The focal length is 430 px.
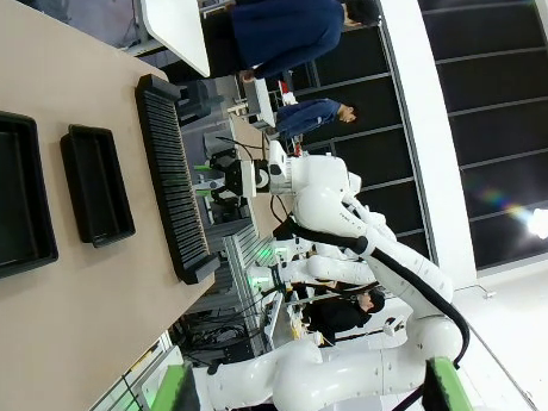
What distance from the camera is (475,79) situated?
5382 millimetres

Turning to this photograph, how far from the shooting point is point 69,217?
0.598m

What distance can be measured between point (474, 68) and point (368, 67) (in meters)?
1.513

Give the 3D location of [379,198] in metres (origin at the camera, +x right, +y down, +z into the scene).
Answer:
(1.447, -0.107, 5.809)

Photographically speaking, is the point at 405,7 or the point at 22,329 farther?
the point at 405,7

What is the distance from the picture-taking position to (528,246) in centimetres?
551.6

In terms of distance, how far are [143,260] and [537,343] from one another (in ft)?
14.494

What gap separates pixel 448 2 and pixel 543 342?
15.212 feet

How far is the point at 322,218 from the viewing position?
0.928 m

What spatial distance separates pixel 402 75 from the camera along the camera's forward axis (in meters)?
5.459

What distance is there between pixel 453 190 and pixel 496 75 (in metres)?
1.789

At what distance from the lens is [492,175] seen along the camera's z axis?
548.9cm

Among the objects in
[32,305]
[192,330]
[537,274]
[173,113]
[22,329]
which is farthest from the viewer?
[537,274]

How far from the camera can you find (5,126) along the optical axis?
0.464 m

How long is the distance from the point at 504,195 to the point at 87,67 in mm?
5980

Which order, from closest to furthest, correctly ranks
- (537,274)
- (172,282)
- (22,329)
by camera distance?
(22,329) < (172,282) < (537,274)

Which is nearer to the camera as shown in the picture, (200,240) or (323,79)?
(200,240)

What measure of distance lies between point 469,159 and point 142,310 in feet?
18.581

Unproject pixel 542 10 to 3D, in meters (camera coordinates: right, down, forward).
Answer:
(3.855, -2.977, 5.005)

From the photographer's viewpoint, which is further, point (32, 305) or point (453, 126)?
point (453, 126)

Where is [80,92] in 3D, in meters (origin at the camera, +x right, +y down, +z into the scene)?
(-0.340, -0.200, 0.687)

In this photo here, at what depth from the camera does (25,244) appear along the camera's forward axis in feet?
1.581

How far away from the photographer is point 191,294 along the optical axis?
0.993 m
